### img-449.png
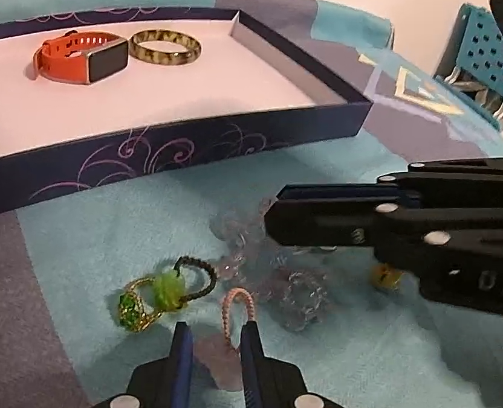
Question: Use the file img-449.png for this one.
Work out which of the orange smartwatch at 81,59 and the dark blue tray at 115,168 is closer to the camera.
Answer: The dark blue tray

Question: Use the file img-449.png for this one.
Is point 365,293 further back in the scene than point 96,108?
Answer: No

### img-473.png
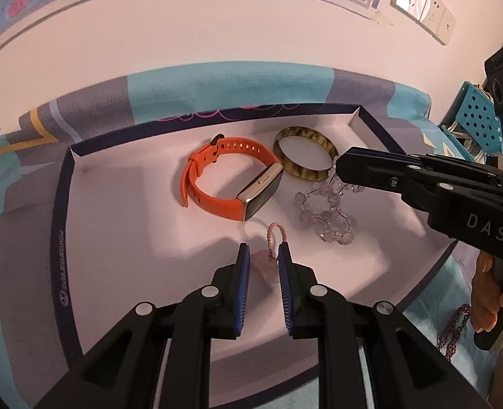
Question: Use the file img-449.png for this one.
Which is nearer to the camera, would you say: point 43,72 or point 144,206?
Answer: Point 144,206

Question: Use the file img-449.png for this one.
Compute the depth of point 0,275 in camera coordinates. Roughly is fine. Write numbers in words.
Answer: Five inches

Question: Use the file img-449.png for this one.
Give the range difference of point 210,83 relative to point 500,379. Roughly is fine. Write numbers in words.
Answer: Five inches

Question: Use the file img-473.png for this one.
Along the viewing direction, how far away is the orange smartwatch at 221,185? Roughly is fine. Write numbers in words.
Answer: Six inches

